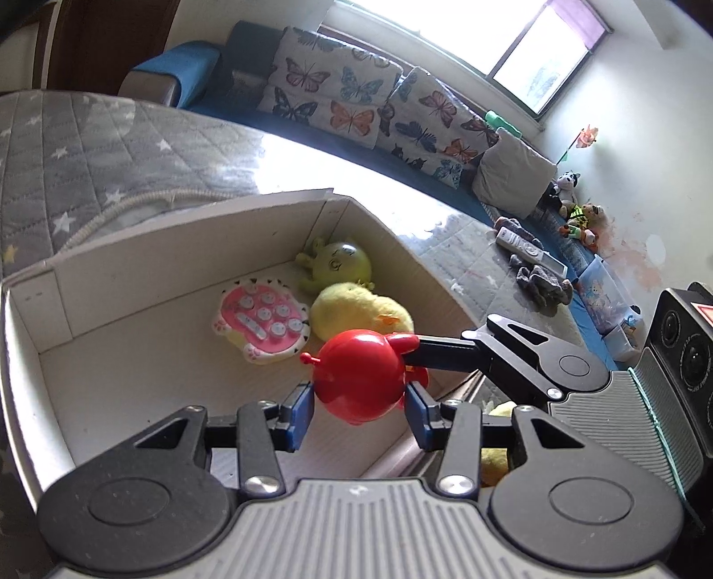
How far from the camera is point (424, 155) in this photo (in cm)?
159.9

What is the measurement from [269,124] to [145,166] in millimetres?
1102

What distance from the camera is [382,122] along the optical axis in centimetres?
148.0

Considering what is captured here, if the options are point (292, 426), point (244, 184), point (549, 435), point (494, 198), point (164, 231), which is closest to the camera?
point (549, 435)

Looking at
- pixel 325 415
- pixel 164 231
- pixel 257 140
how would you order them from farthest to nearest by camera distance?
pixel 257 140 > pixel 325 415 > pixel 164 231

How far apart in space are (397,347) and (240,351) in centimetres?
12.0

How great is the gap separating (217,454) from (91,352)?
10.7cm

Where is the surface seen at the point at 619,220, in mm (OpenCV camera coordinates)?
(1778, -613, 1708)

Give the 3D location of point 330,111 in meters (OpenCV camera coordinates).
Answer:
(-0.142, -0.932, 1.356)

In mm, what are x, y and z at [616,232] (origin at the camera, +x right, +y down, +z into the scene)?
(1750, -527, 1728)

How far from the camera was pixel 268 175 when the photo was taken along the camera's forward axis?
0.373 meters

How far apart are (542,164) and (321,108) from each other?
1.463 metres

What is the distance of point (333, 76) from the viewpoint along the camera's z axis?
4.167ft

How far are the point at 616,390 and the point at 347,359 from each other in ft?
0.445

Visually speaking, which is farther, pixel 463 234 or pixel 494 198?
pixel 494 198

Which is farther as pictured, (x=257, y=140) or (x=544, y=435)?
(x=257, y=140)

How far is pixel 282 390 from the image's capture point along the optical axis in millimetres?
218

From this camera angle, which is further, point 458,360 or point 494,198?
point 494,198

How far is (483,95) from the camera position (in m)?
2.140

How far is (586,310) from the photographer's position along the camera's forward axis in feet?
5.323

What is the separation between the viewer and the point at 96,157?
253 mm

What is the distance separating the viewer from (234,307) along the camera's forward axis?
0.699 ft

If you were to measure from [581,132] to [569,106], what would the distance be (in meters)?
0.471
